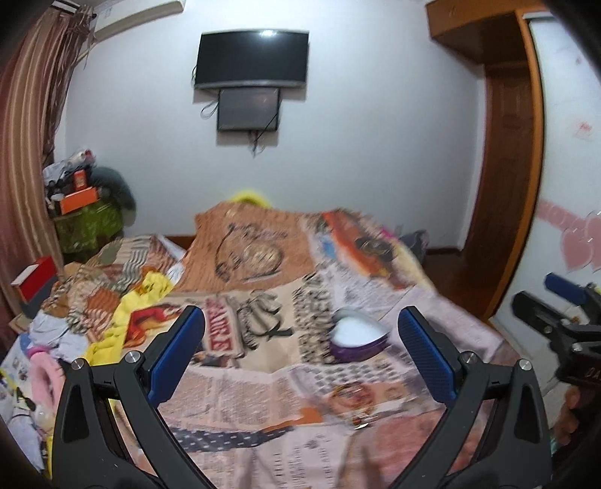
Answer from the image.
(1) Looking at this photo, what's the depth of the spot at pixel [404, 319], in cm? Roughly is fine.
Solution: 10
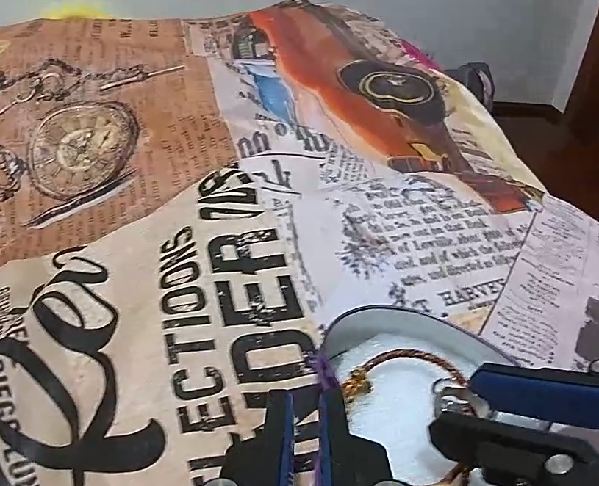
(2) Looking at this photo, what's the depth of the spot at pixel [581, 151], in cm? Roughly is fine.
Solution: 178
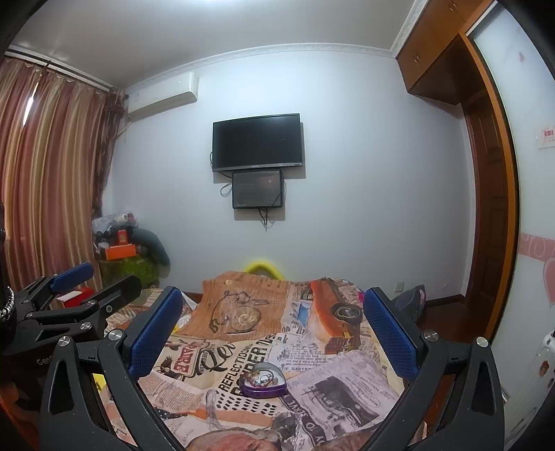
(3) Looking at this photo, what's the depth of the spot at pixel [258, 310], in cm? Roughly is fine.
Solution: 83
